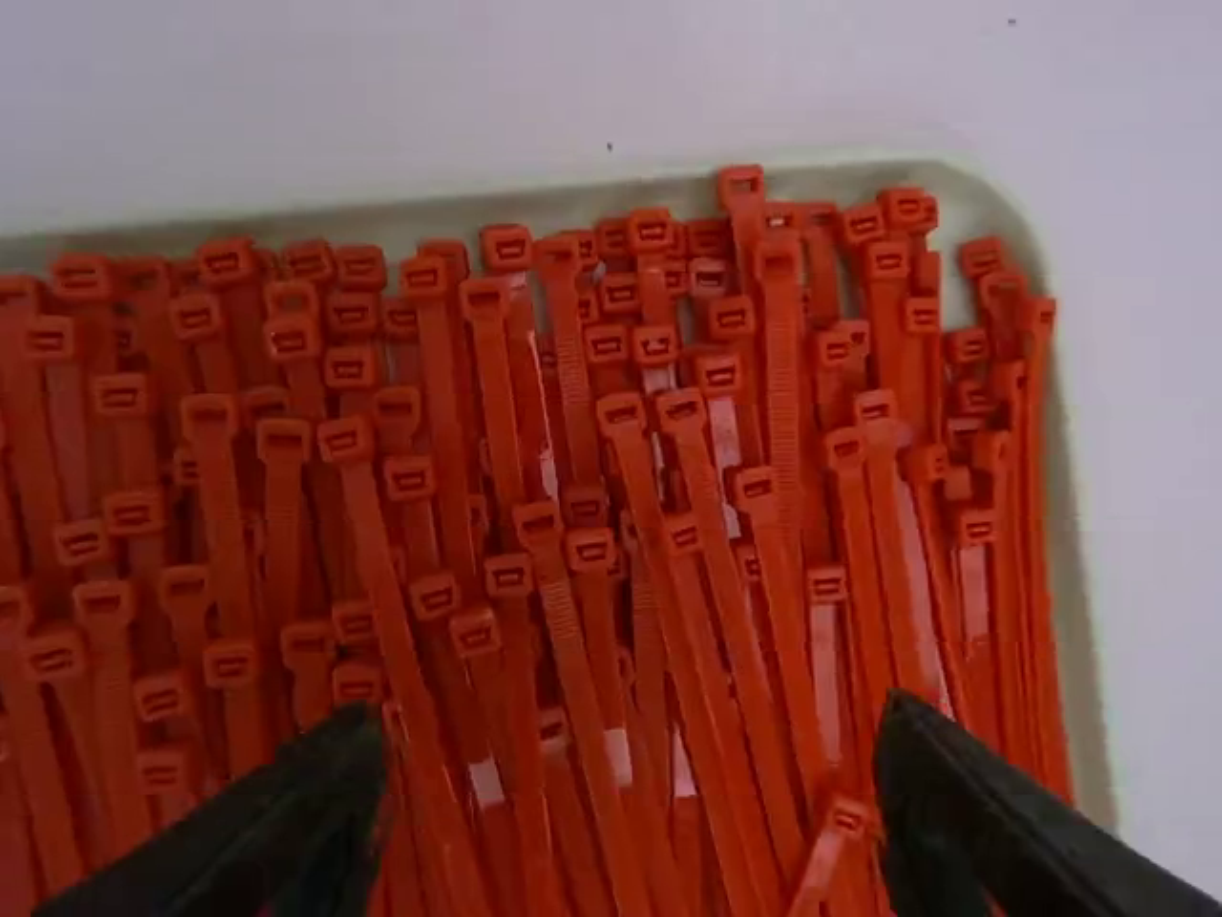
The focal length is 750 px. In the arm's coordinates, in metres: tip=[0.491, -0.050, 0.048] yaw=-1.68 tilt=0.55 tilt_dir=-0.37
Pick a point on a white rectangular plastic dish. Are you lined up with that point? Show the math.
White rectangular plastic dish: pixel (974, 205)
Spot straight below the gripper: (588, 658)
Offset right in the image ≈ 0.090 m
Offset up in the image ≈ 0.098 m
Image right, in the arm's axes = (cos(yaw), sin(yaw)) = (cos(-1.68), sin(-1.68)) = (-0.109, -0.994)
Image up, in the arm's axes = (-sin(yaw), cos(yaw)) = (0.994, -0.109)
Move = offset right · image right + offset up · image up = 0.090 · (-0.109, -0.994) + 0.098 · (0.994, -0.109) = (0.088, -0.100) m
Goal = tip + move = (0.491, -0.050) + (0.088, -0.100) = (0.579, -0.150) m
Distance to move = √(0.088² + (-0.100)²) = 0.133 m
Lined up (within 0.02 m)? 0.133 ≥ 0.02, so no
